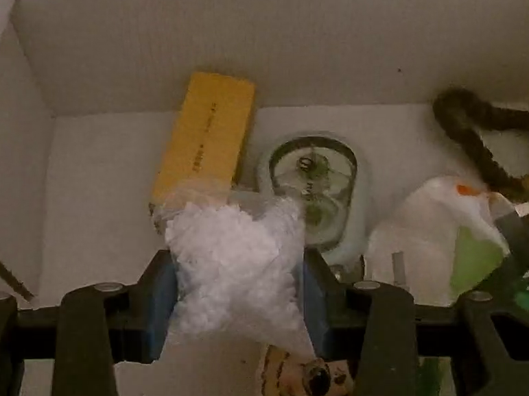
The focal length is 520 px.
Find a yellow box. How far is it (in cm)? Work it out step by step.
Position in the image: (216, 112)
Edge pixels: (171, 136), (240, 159)
Size in pixels = sqrt((240 - 171)^2 + (159 - 136)^2) = 73 px
Real size ≈ 3.0 cm
Distance = focal length * real size / size in pixels = 520 * 3.0 / 73 = 21.4 cm
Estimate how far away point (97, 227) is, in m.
0.223
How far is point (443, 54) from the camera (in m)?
0.234
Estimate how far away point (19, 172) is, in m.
0.198
